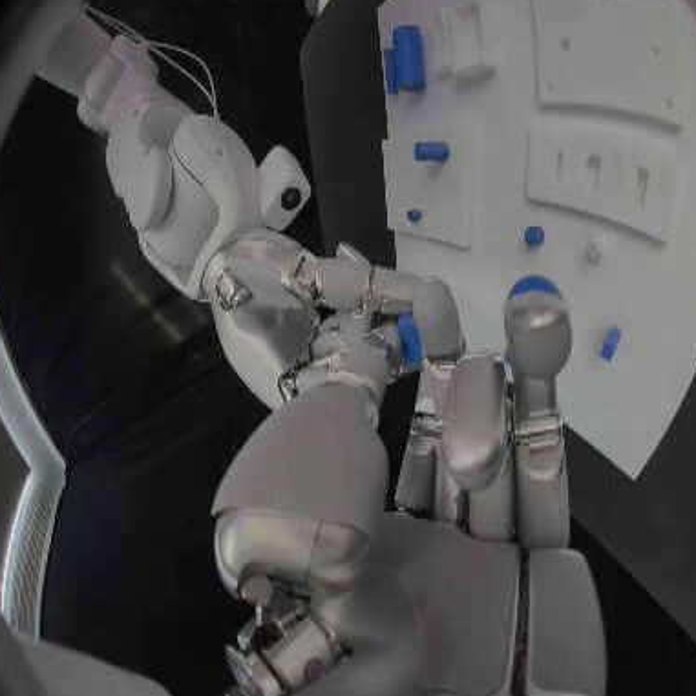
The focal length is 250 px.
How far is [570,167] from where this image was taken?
0.380ft

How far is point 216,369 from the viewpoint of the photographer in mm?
977

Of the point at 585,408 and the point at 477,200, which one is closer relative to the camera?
the point at 585,408

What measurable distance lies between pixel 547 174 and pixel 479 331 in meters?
0.160

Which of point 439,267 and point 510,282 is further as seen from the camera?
point 439,267

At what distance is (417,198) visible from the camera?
10.73 inches

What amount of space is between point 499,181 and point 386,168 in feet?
0.546

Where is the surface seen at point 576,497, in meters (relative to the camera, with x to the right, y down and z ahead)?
(0.254, 0.134, 0.180)

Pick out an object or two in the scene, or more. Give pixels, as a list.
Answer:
- blue gear (536, 287)

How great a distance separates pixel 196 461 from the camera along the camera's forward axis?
0.704m

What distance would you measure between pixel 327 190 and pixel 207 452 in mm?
710

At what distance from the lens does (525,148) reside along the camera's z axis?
0.487ft

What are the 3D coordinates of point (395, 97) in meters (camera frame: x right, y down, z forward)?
(0.050, -0.259, 0.258)

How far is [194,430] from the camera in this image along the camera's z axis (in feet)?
2.597

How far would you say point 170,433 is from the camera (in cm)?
79.6

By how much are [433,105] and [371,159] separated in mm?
156

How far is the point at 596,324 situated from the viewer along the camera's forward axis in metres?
0.134

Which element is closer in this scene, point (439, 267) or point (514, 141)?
point (514, 141)
